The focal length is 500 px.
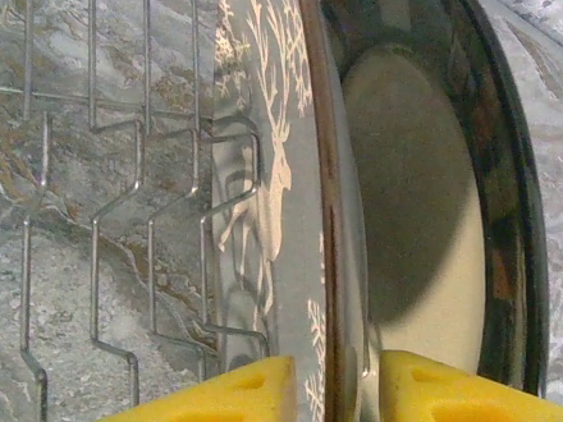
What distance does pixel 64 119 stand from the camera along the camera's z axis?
25.2 centimetres

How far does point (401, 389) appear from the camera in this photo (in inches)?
2.98

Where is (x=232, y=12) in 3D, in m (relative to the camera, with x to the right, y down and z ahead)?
(-0.020, -0.080, 0.199)

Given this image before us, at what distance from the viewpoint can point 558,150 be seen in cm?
51.6

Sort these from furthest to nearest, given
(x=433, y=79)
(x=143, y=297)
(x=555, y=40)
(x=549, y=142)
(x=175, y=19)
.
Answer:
1. (x=555, y=40)
2. (x=549, y=142)
3. (x=175, y=19)
4. (x=143, y=297)
5. (x=433, y=79)

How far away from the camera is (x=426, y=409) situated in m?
0.069

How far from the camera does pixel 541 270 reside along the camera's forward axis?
0.347 feet

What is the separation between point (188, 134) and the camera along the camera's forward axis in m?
0.285

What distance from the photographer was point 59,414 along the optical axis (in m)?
0.234

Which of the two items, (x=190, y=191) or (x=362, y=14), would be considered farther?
(x=190, y=191)

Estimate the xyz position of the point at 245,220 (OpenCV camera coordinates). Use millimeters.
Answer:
(-16, 4, 232)

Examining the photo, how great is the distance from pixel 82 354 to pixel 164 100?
13.5 centimetres

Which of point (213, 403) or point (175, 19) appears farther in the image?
point (175, 19)

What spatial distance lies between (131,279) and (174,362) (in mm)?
48

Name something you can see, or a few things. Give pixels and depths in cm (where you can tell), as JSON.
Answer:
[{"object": "black plate", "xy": [435, 35], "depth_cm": 14.0}, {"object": "deer plate", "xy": [262, 136]}]

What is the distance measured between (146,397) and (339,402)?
19.6cm

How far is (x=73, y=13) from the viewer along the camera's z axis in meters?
0.261

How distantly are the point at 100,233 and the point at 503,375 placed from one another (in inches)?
7.86
